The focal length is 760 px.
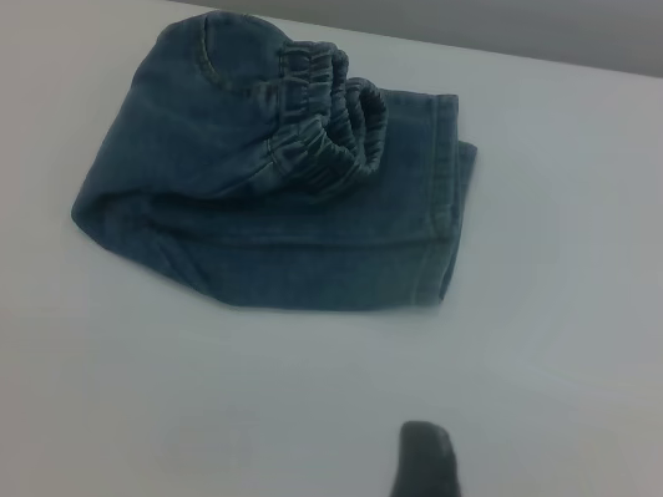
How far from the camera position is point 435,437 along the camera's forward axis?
1.616ft

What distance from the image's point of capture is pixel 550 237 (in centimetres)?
60.7

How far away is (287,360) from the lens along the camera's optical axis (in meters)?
0.532

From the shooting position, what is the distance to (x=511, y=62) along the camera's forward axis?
754 mm

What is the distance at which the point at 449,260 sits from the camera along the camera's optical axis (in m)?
0.582

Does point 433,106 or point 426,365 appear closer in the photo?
point 426,365

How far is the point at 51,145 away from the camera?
2.218 feet

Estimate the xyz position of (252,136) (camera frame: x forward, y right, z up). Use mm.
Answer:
(579, -60, 85)

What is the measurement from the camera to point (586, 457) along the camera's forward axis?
486 millimetres

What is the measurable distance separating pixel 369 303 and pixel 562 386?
0.482ft

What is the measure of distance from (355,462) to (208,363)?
12.6cm

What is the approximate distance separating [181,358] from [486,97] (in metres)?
0.382

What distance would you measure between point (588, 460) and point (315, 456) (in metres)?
0.175

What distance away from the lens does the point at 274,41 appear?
618 mm

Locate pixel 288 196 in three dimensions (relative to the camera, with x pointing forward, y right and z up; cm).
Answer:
(58.8, -3.3, 4.1)

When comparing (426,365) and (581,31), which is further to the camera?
(581,31)

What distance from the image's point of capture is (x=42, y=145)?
67.6 cm

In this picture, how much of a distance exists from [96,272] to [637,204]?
0.437m

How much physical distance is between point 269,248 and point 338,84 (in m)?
0.140

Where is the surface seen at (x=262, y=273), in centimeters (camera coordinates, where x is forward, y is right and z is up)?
(57.0, -5.2, -1.9)

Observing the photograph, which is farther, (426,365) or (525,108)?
(525,108)
